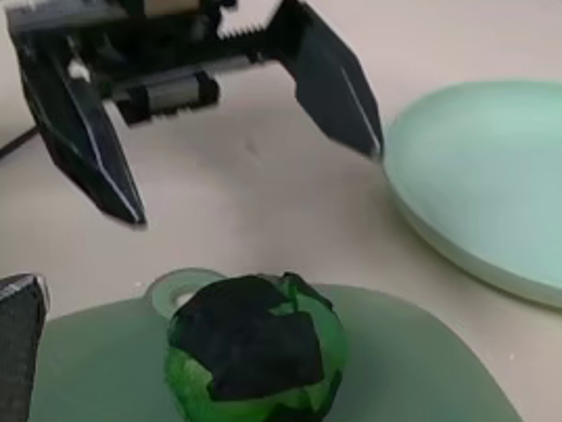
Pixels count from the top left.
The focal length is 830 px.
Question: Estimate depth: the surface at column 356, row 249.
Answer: The camera is 38.9 centimetres from the surface at column 356, row 249.

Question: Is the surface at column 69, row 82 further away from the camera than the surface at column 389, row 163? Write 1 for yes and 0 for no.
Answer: 0

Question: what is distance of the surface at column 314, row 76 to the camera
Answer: Maybe 30.6 centimetres.

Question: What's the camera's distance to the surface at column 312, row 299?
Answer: That's 28.3 centimetres.

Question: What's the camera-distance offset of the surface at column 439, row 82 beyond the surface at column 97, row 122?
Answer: Around 29.3 centimetres deeper.

